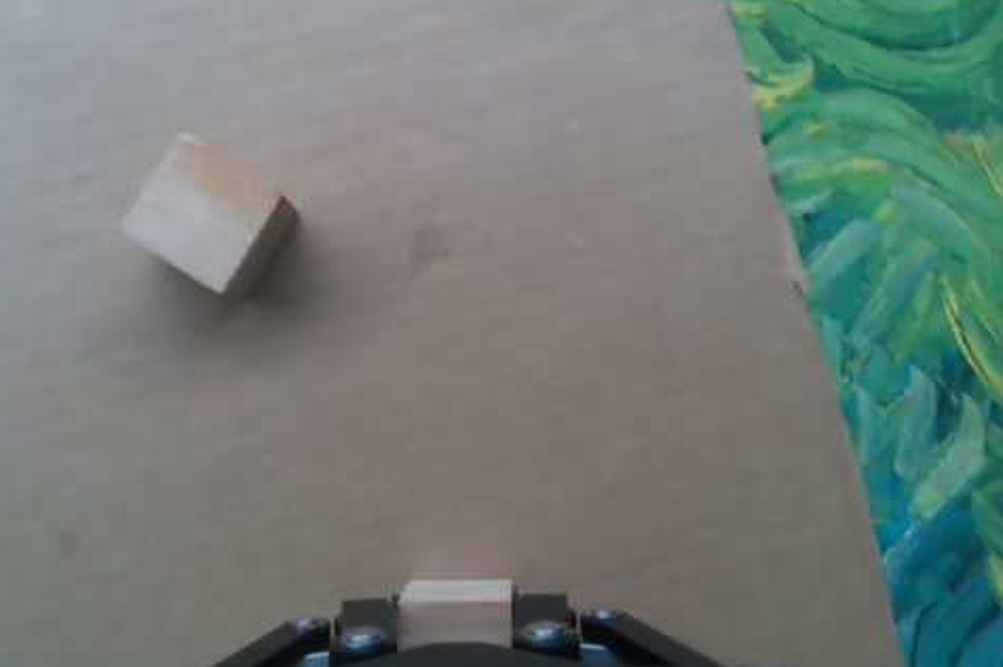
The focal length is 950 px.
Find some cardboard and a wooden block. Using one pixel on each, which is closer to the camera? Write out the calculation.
Cardboard: at (138, 463), depth ~ 27.2 cm
Wooden block: at (214, 220), depth ~ 24.2 cm
Comparison: 24.2 < 27.2
Answer: wooden block
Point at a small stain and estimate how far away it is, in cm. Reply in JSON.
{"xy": [429, 237], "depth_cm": 27.6}
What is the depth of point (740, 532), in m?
0.28
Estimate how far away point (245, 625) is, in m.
0.27
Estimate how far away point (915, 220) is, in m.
0.29
